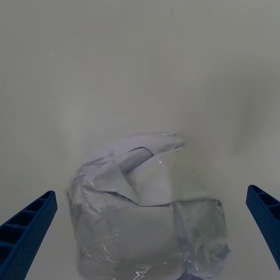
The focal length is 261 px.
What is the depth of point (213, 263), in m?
0.103
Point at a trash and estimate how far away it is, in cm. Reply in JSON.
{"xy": [148, 226], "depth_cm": 9.4}
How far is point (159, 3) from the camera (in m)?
0.161
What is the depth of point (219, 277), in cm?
16.0
